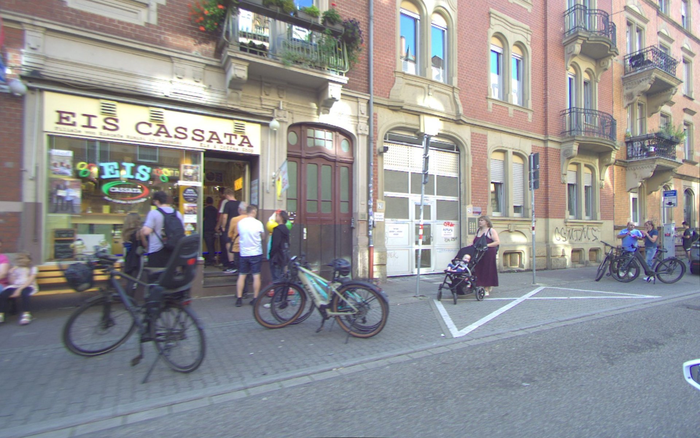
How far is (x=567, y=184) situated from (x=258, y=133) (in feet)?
40.0

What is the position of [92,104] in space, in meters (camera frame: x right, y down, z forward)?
(-4.42, -1.91, 6.11)

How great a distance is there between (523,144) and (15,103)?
12954mm

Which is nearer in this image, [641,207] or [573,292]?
[573,292]

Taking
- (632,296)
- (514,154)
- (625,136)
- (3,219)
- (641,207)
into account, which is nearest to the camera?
(3,219)

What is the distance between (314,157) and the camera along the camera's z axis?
842cm

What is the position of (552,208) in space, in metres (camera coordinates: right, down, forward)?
(7.10, -0.44, 12.78)

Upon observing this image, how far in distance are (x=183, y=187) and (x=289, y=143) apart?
7.99 feet

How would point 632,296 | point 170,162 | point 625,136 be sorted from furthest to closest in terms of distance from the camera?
point 625,136 > point 170,162 > point 632,296

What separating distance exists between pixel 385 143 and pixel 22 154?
7.25 meters

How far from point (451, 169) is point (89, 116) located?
8.90 metres

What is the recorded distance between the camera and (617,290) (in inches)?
326

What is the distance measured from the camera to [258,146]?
24.9 ft

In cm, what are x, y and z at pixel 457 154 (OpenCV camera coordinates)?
(313, -194, 1077)

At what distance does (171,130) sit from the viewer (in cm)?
668

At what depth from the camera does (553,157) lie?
1290 cm

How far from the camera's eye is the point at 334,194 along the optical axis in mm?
8661

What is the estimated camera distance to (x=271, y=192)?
7670mm

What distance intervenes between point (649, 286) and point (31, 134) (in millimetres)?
13130

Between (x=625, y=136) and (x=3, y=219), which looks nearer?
(x=3, y=219)

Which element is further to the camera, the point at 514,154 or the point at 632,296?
the point at 514,154

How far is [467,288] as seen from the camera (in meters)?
7.11

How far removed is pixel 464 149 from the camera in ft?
35.3
